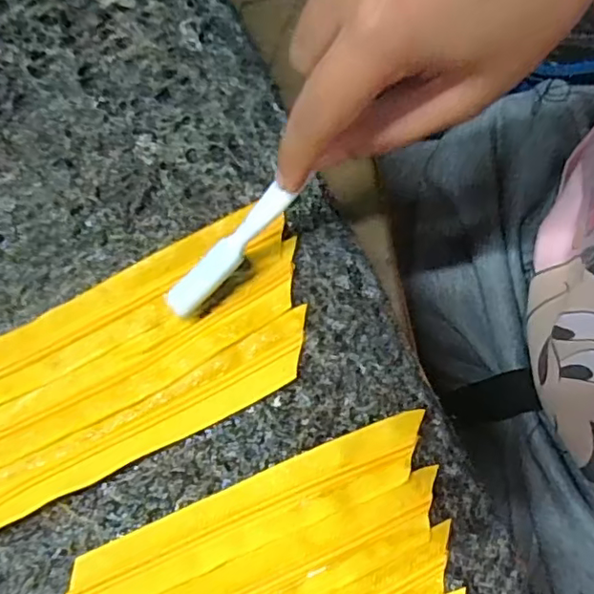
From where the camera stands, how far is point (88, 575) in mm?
246

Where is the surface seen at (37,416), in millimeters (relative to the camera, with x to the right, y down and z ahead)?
(-116, 55, 269)

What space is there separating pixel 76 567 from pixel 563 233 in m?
0.339

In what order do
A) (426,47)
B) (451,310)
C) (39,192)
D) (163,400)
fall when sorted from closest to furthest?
(426,47) → (163,400) → (39,192) → (451,310)

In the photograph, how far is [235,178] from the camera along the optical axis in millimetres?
300

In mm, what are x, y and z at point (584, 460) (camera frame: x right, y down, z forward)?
(185, 105, 347)

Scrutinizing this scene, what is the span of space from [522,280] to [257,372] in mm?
242

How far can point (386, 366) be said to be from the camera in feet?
0.877

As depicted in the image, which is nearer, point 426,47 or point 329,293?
point 426,47

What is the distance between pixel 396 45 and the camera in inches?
6.91

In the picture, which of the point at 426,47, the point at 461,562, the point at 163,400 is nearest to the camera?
the point at 426,47

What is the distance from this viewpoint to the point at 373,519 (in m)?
0.241

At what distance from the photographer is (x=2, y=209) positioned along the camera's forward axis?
0.305 metres

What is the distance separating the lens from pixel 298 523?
0.243 metres

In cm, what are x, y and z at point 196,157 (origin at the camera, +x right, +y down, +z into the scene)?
(-4.9, -6.7, 30.5)

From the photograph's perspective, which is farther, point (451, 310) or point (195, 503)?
point (451, 310)

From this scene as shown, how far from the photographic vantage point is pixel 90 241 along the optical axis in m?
0.296

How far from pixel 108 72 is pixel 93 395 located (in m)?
0.166

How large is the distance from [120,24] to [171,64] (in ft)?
0.114

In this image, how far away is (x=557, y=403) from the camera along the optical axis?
1.169 ft

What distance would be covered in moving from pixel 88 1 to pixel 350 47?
0.690ft

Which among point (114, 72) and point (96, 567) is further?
point (114, 72)

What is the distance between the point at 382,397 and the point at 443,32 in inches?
5.92
